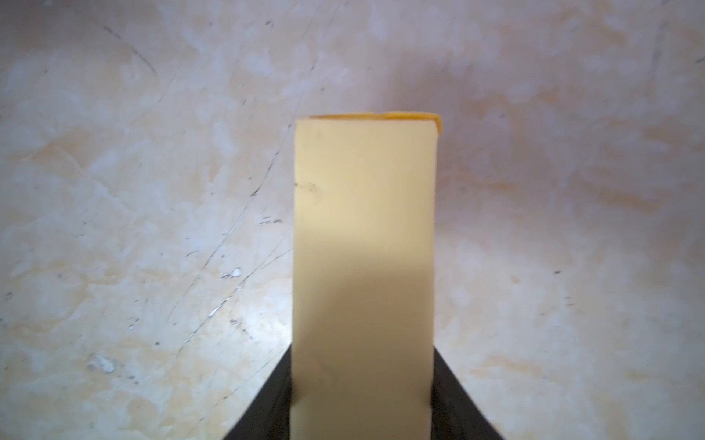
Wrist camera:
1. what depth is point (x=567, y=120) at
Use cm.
About 18.7 cm.
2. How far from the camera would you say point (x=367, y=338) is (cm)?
About 7.0 cm.
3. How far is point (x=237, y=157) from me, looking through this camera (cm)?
About 18.2 cm.
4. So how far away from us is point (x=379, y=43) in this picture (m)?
About 0.181 m.
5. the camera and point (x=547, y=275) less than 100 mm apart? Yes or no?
No.
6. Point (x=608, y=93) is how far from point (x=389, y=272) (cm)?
About 23.9 cm.
